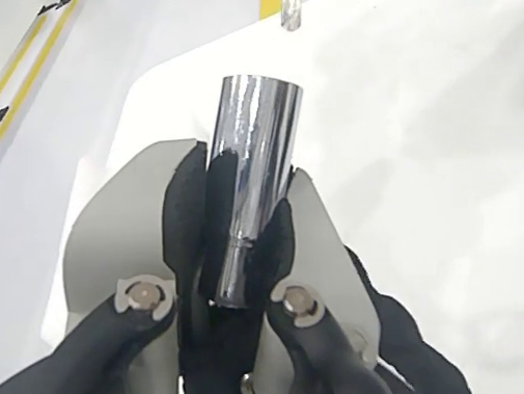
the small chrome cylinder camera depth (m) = 0.11
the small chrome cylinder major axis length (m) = 0.05
